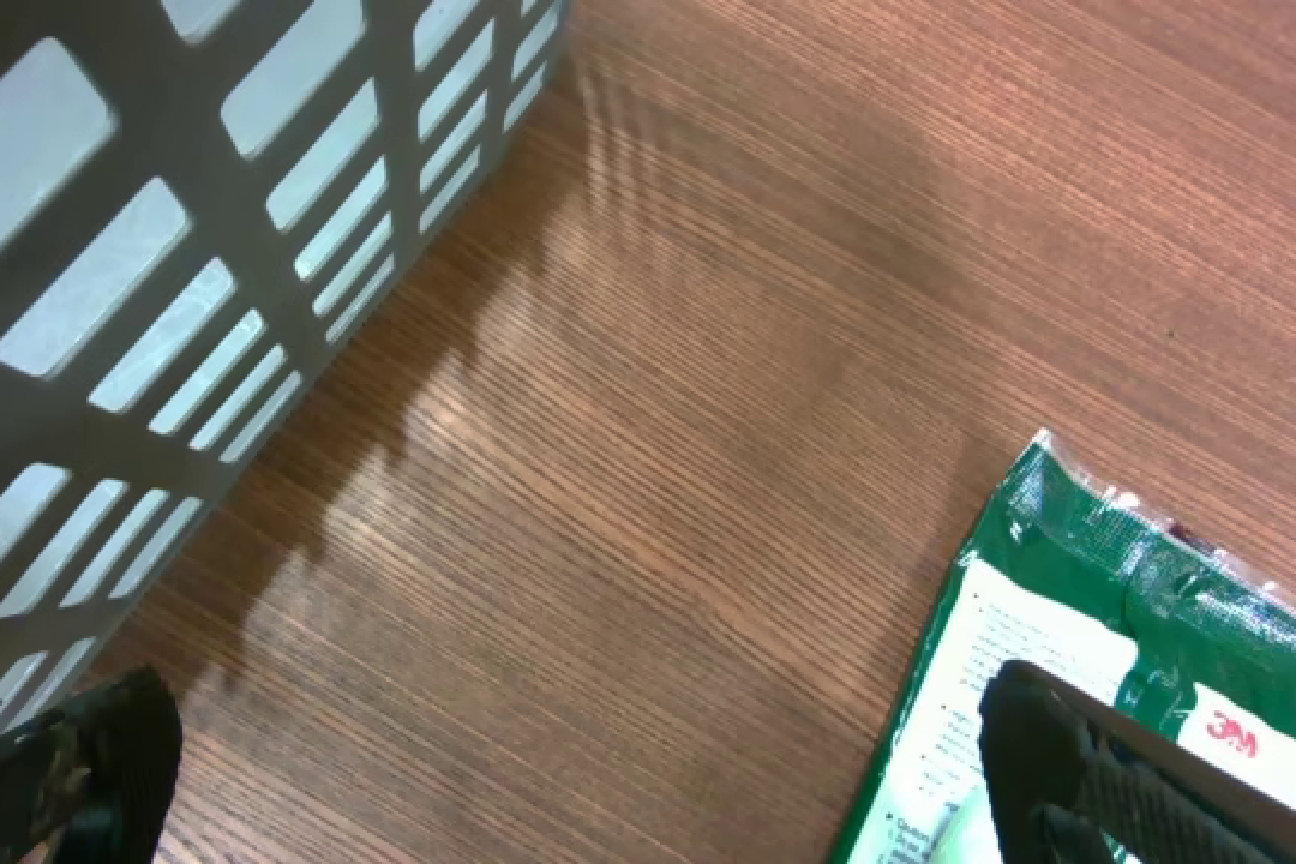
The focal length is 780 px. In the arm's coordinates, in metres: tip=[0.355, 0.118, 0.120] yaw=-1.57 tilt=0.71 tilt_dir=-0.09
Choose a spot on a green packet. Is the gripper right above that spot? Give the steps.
Green packet: pixel (1088, 589)
Spot straight below the gripper: (544, 665)
Offset right in the picture ≈ 0.163 m
Offset up in the picture ≈ 0.023 m
Picture right, in the arm's axes = (cos(yaw), sin(yaw)) = (cos(-1.57), sin(-1.57)) = (0.001, -1.000)
Picture up, in the arm's axes = (-sin(yaw), cos(yaw)) = (1.000, 0.001)
Move = offset right × picture right + offset up × picture up = 0.163 × (0.001, -1.000) + 0.023 × (1.000, 0.001) = (0.023, -0.163) m
Goal = tip + move = (0.355, 0.118) + (0.023, -0.163) = (0.378, -0.045) m
Distance to move = √(0.023² + (-0.163)²) = 0.165 m
Lined up (within 0.02 m)? 0.165 ≥ 0.02, so no
